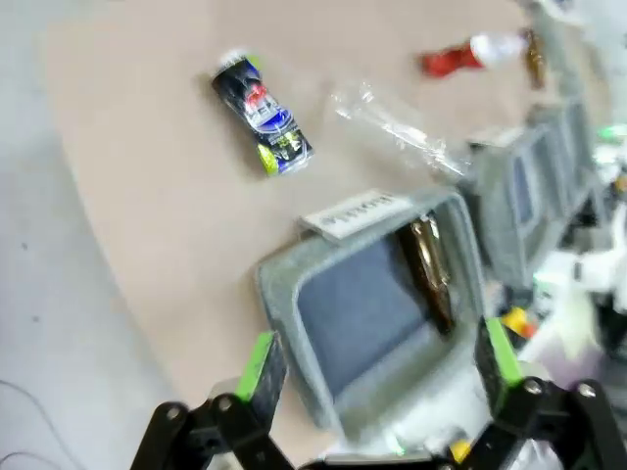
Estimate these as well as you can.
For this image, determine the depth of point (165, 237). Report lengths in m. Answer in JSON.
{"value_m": 0.328}
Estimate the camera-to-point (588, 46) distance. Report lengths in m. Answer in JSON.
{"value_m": 1.499}
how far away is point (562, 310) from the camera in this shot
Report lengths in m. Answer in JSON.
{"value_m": 0.979}
